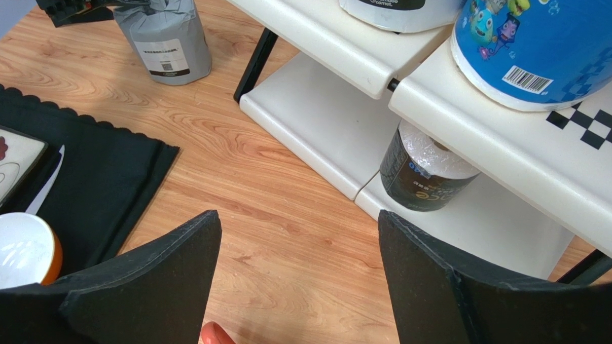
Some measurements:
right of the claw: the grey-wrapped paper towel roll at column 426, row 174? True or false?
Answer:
True.
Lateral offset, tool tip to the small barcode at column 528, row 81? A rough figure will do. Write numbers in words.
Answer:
Right: six inches.
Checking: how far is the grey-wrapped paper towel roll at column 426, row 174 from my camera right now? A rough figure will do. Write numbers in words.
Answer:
Thirteen inches.
